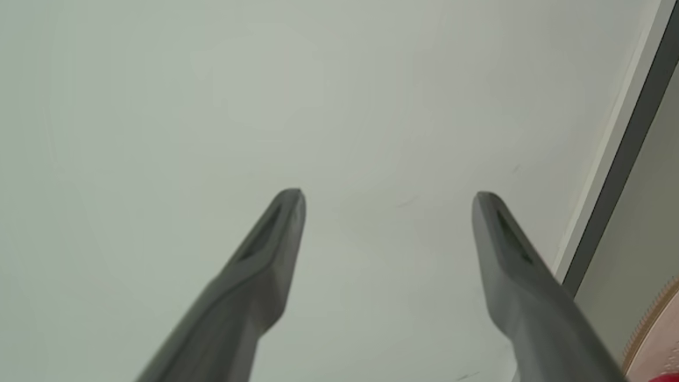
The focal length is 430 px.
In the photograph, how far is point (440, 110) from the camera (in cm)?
60.3

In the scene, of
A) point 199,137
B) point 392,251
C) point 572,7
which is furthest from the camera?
point 392,251

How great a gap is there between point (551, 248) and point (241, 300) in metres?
0.78

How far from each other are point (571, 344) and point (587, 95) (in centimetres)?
63.8

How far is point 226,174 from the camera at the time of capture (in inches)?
26.33

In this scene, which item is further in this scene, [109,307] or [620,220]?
[109,307]

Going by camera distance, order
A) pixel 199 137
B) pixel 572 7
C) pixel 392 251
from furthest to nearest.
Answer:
pixel 392 251, pixel 199 137, pixel 572 7

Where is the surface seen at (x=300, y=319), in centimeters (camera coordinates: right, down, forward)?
(-7.5, 24.4, 84.5)

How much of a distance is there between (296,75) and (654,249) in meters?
0.59

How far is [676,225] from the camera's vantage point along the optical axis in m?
0.56

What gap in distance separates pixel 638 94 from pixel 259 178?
579 millimetres

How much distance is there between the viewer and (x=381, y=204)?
69.7cm

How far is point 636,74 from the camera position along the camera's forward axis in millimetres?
556

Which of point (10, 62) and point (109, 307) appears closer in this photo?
point (10, 62)

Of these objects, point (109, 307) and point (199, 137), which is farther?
point (109, 307)

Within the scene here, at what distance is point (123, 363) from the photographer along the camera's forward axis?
909 millimetres

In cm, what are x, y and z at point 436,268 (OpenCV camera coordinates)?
(17.6, 14.1, 77.5)

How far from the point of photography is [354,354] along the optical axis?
0.91m

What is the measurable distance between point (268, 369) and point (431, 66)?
2.320 ft

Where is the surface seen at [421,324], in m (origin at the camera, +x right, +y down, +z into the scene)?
(0.164, 0.268, 0.860)

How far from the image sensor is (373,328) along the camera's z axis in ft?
2.83

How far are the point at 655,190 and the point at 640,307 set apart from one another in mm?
190

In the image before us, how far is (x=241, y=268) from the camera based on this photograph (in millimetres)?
86
